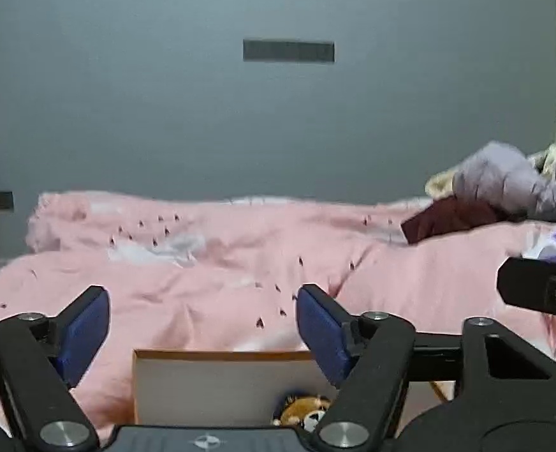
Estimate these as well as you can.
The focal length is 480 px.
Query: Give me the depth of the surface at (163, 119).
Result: 1.99 meters
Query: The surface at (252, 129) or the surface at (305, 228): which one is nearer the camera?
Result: the surface at (305, 228)
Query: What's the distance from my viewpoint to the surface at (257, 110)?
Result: 2.07 meters
